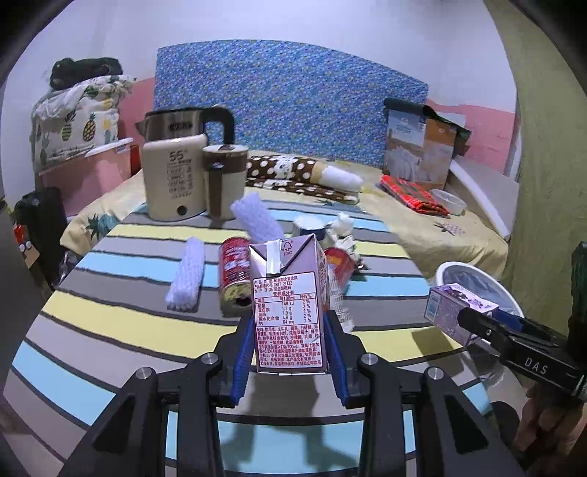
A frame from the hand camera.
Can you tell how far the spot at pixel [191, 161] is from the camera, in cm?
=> 35.4 centimetres.
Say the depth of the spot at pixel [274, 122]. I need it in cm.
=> The camera is 126.1 centimetres from the spot at pixel [274, 122].
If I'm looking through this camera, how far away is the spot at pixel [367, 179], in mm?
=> It's about 1194 millimetres away.
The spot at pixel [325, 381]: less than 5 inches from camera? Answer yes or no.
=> No.
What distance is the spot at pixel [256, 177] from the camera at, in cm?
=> Roughly 80.6 centimetres.
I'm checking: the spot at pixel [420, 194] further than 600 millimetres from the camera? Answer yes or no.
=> Yes.
